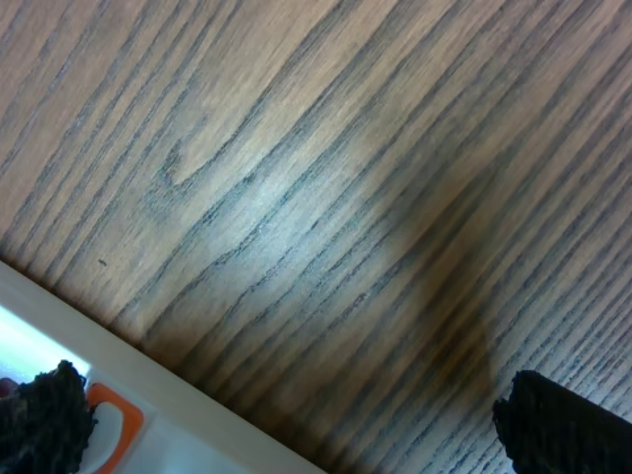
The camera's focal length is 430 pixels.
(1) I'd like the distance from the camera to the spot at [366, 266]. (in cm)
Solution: Roughly 11.3 cm
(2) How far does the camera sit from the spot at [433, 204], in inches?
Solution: Roughly 4.3 in
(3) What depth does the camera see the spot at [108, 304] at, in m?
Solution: Roughly 0.122 m
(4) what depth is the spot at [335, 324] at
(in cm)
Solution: Roughly 11.4 cm
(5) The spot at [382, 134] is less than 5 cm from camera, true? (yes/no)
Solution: No
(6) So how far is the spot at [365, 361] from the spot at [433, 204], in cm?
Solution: Roughly 4.5 cm
